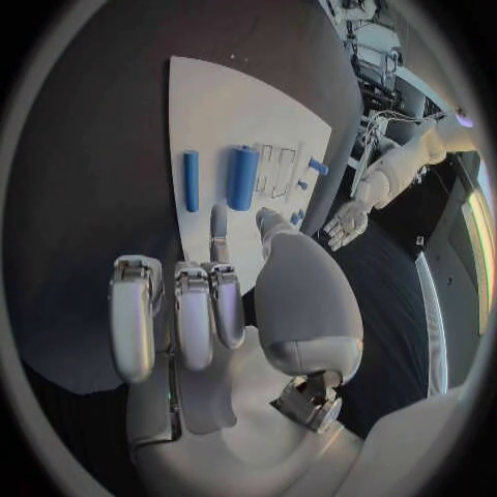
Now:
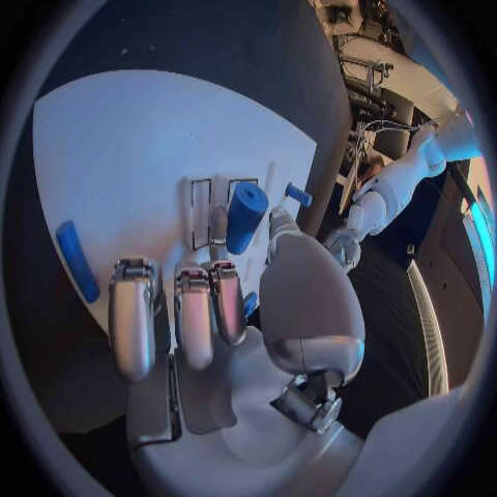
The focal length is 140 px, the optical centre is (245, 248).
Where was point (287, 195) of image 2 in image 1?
[309, 166]
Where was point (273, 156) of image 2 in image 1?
[302, 136]
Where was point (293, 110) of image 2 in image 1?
[315, 103]
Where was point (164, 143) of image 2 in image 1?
[247, 119]
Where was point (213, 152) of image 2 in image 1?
[270, 130]
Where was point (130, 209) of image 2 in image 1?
[225, 155]
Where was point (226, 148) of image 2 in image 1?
[277, 128]
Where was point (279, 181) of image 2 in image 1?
[304, 155]
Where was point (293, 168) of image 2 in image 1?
[314, 146]
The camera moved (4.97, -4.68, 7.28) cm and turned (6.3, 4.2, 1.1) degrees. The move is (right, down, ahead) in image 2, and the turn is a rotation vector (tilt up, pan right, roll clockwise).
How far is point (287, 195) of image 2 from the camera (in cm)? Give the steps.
In image 1: (309, 166)
Lens distortion: too large to triangulate
Depth ~ 22.9 cm
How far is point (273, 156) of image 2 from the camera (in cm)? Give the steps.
In image 1: (302, 136)
Lens distortion: too large to triangulate
Depth ~ 17.4 cm
